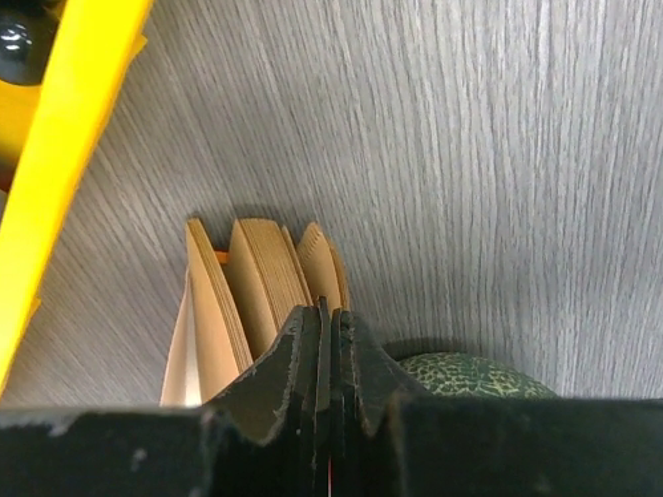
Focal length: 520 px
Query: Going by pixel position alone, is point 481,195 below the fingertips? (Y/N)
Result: N
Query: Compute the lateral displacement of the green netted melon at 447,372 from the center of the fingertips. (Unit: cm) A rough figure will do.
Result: right: 5 cm
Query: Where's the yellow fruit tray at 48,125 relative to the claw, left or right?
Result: left
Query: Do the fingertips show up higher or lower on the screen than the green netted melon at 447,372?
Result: higher
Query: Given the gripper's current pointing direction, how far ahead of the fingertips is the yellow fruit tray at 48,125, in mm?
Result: 6 mm
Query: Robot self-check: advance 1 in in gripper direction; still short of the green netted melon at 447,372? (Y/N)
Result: N
